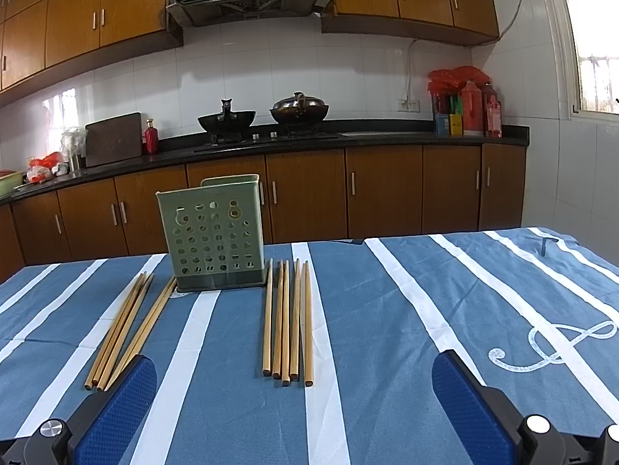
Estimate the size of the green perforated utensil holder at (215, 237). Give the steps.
Actual span: about 13.2 cm
Edges: (165, 238), (262, 229)
Span in pixels = sqrt((262 - 165)^2 + (238 - 229)^2) = 97 px
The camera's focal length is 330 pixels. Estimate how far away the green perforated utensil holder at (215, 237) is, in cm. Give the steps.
Depth = focal length * actual span / span in pixels = 330 * 13.2 / 97 = 44.9 cm
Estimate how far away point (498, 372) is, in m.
0.254
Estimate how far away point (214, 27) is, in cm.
171.3
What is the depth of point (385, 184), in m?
1.622
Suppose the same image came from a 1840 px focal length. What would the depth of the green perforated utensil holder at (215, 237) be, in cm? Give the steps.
Depth = focal length * actual span / span in pixels = 1840 * 13.2 / 97 = 250.4 cm
